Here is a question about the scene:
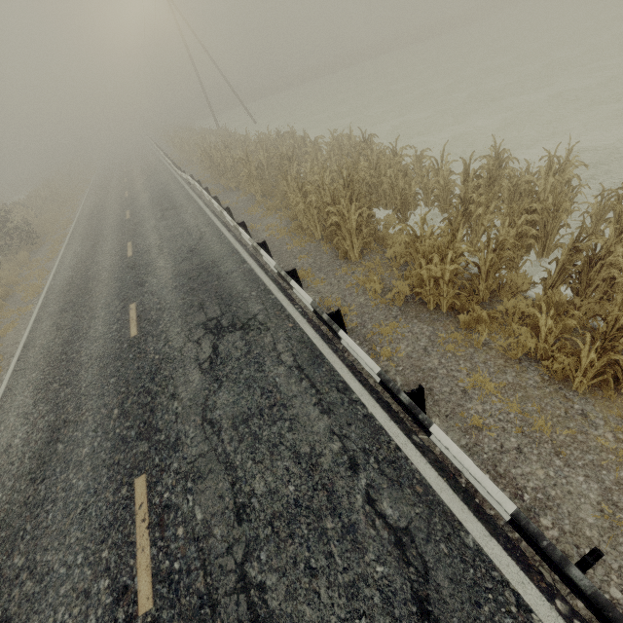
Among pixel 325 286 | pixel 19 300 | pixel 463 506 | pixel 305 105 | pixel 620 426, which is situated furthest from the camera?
pixel 305 105

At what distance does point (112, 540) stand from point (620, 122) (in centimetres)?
1827

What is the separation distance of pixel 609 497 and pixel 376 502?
2529mm

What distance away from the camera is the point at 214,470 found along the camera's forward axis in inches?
183

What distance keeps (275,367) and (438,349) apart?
2.94 m

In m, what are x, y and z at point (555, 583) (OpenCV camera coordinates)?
(2.38, 2.65, 3.04)

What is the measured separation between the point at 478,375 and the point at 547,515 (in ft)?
6.06

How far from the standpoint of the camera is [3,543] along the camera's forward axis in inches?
187

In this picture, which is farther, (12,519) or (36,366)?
(36,366)

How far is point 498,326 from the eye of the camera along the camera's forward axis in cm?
534

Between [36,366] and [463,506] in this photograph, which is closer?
[463,506]

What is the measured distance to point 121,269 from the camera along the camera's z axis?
1161 cm

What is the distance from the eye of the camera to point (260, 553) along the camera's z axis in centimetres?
370

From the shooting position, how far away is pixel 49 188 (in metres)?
27.5

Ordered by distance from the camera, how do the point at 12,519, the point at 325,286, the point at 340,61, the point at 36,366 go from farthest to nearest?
the point at 340,61
the point at 36,366
the point at 325,286
the point at 12,519

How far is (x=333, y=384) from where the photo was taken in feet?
17.4

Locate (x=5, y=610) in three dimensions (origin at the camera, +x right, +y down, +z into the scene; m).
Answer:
(-3.97, 3.88, 4.04)

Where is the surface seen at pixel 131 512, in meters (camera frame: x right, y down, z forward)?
(-2.60, 2.91, 4.50)

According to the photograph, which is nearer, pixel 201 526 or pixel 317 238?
pixel 201 526

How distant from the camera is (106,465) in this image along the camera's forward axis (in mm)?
5238

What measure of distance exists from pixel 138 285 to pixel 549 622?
11.3 meters
